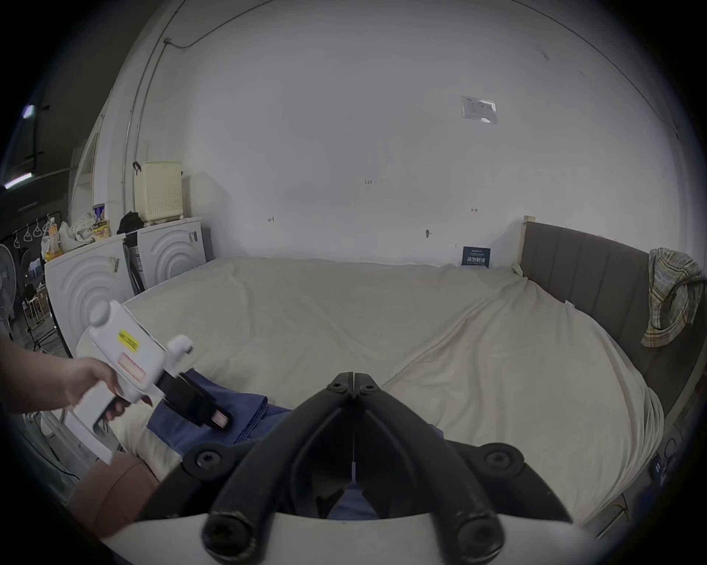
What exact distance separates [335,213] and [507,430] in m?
1.218

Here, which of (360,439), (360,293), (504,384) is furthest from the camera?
(360,293)

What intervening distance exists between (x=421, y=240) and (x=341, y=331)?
32.82 inches

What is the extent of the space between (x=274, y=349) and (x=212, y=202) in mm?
1516

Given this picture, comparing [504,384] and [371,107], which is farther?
[371,107]

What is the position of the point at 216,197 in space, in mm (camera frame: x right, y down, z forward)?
(-1063, -665, 1312)

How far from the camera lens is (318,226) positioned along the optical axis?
4.052 feet

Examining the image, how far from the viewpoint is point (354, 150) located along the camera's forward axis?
104.3 centimetres

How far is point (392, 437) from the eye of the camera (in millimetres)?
58

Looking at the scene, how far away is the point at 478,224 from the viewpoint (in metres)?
1.034

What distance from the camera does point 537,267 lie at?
0.766 metres

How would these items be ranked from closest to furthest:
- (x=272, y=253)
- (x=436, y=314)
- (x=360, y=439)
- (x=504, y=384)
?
1. (x=360, y=439)
2. (x=504, y=384)
3. (x=436, y=314)
4. (x=272, y=253)

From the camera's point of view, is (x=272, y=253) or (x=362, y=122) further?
(x=272, y=253)

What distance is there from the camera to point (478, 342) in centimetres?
43.2

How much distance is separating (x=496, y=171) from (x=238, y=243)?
5.861 ft

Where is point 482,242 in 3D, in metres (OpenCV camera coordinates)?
(0.755, -0.234, 1.061)

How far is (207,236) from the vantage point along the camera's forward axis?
4.739 ft

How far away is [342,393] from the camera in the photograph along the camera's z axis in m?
0.087

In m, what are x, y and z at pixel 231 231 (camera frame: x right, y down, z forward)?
(-0.919, -0.388, 1.377)

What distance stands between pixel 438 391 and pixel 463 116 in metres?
1.346

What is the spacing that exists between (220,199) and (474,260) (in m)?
1.817

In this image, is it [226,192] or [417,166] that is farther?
[226,192]

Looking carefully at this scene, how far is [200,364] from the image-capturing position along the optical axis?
368 millimetres
